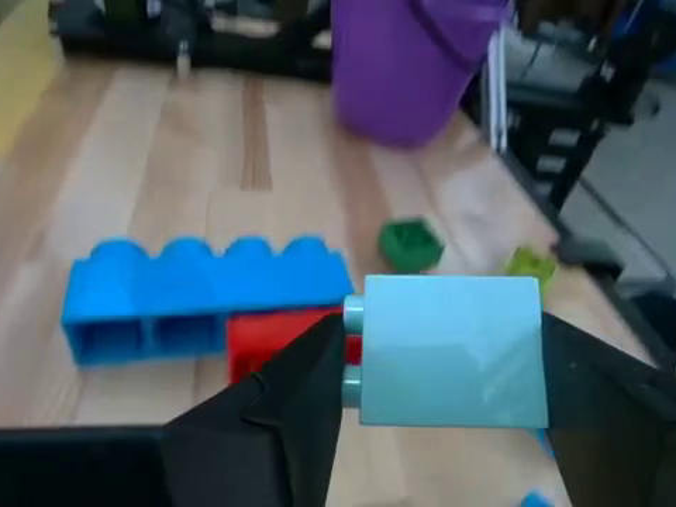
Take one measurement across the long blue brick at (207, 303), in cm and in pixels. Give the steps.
Real size: about 5.9 cm
Edge pixels: (201, 239), (212, 353)
Size in pixels = sqrt((212 - 201)^2 + (353 - 239)^2) = 115 px
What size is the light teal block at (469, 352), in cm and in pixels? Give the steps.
Real size: about 3.8 cm
Edge pixels: (364, 352), (541, 352)
Size in pixels = 541 - 364 = 177 px
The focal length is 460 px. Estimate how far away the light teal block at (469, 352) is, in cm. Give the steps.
Depth = focal length * real size / size in pixels = 460 * 3.8 / 177 = 9.9 cm
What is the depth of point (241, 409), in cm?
6.2
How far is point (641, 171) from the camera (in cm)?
283.9
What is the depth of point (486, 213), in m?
0.386
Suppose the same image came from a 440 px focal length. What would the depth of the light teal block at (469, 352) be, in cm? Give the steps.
Depth = focal length * real size / size in pixels = 440 * 3.8 / 177 = 9.4 cm
